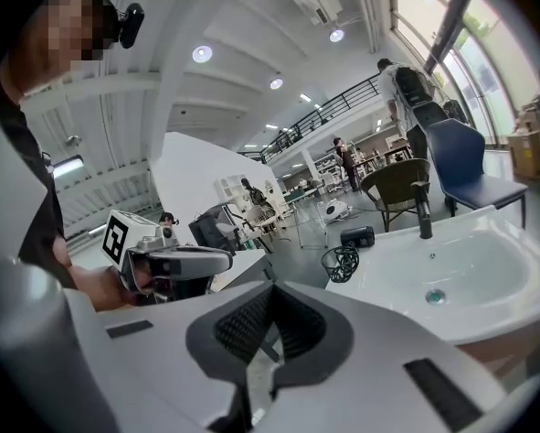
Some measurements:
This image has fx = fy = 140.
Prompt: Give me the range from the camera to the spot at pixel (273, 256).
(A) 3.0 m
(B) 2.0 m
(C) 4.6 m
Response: B

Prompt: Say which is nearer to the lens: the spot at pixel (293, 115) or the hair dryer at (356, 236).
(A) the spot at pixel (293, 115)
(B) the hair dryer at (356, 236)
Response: B

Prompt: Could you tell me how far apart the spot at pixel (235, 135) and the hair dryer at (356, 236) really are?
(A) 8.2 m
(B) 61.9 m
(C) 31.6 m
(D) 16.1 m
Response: A

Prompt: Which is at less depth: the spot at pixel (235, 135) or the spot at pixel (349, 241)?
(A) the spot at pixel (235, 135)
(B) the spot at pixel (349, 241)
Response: B

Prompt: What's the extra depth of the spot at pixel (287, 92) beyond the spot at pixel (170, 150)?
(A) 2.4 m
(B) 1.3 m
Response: A

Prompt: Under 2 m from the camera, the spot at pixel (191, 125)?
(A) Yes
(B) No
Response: B

